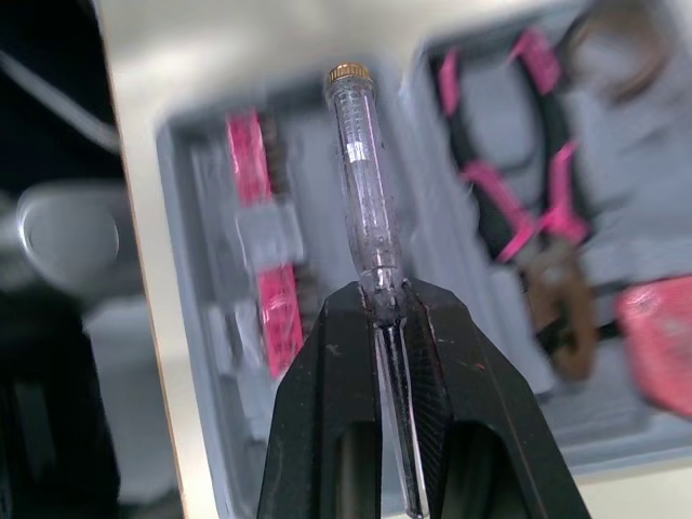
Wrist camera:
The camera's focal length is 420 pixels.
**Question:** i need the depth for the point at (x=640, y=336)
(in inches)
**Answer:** Somewhere near 6.6 inches.

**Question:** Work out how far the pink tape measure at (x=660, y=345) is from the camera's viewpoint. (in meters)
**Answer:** 0.164 meters from the camera.

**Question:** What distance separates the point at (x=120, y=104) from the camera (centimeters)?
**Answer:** Roughly 23.6 centimeters from the viewpoint.

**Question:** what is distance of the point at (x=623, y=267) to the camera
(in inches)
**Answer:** Estimated at 6.9 inches.

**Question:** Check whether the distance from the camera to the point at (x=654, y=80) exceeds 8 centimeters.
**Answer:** yes

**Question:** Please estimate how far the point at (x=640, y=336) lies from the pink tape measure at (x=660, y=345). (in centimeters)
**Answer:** About 0.7 centimeters.

